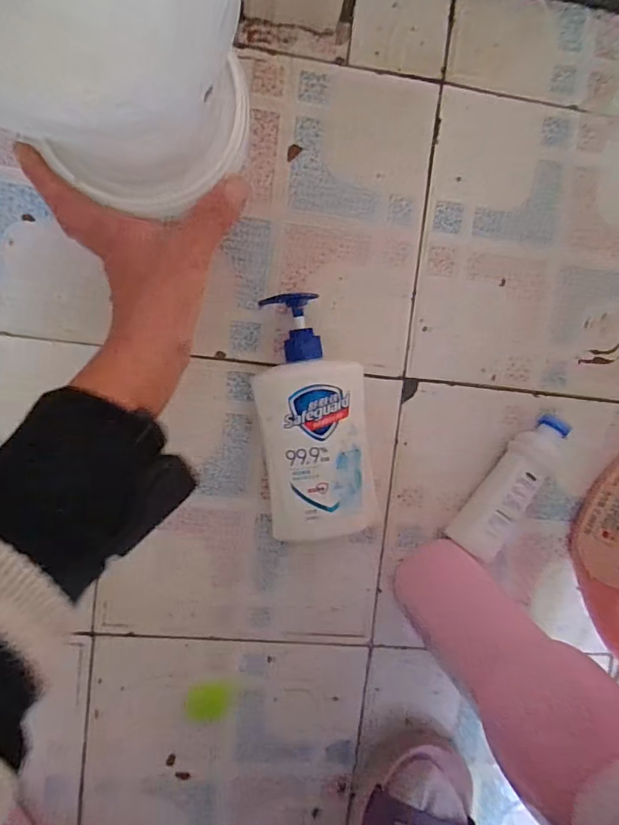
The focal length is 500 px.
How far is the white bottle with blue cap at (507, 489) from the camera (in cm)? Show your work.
Endpoints: (561, 420), (465, 551)
Physical size ≈ 14.6 cm
Apparent size = √((561 - 465)² + (551 - 420)²) = 162 px
Depth = focal length · physical size / apparent size = 500 · 14.6 / 162 = 45.1 cm
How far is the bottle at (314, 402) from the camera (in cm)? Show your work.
Endpoints: (298, 292), (325, 538)
Physical size ≈ 20.4 cm
Apparent size = √((325 - 298)² + (538 - 292)²) = 247 px
Depth = focal length · physical size / apparent size = 500 · 20.4 / 247 = 41.3 cm
